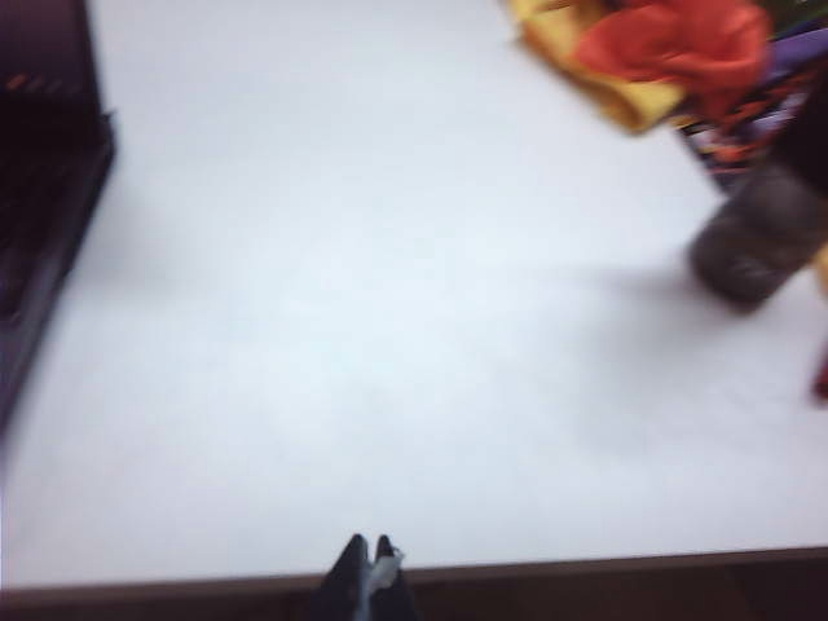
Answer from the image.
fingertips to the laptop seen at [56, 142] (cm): 35.1
